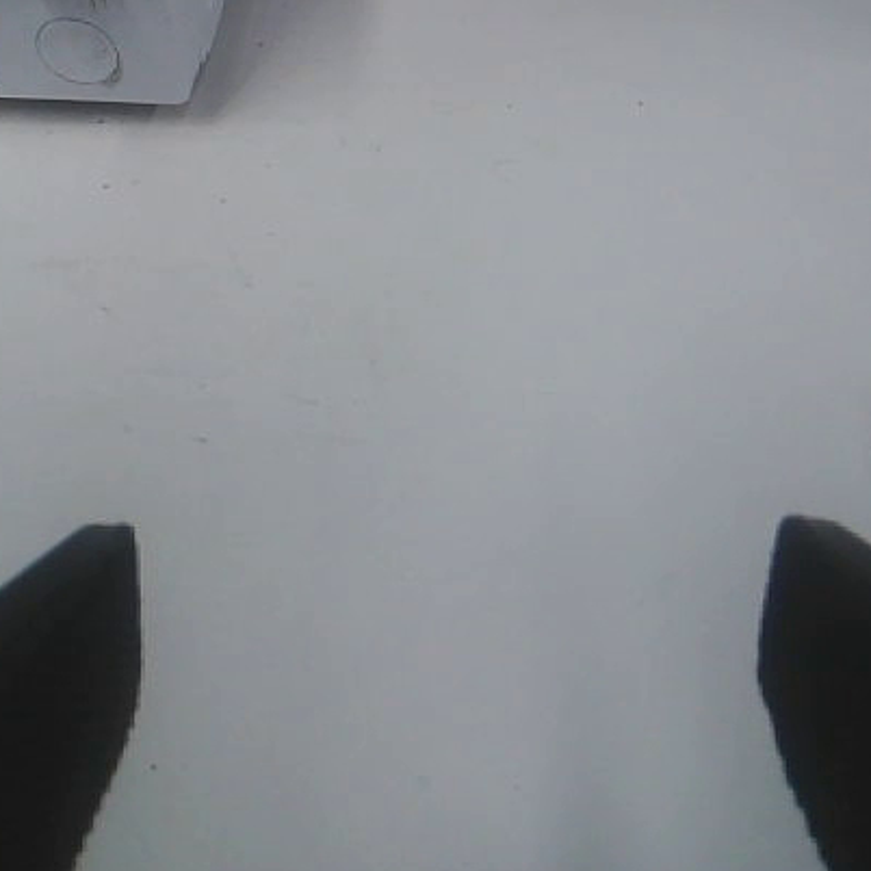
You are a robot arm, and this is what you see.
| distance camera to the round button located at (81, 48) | 49.1 cm |
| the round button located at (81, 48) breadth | 3.6 cm |
